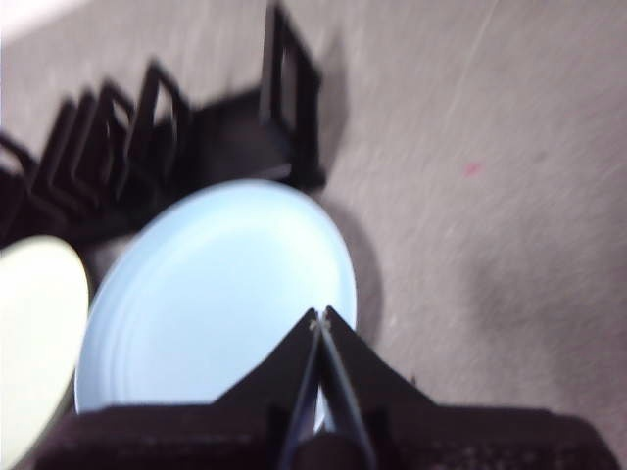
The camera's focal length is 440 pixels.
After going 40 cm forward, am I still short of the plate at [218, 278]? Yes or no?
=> No
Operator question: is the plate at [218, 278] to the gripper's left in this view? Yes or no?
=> Yes
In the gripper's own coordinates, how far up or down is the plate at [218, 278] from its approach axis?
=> 7.6 cm down
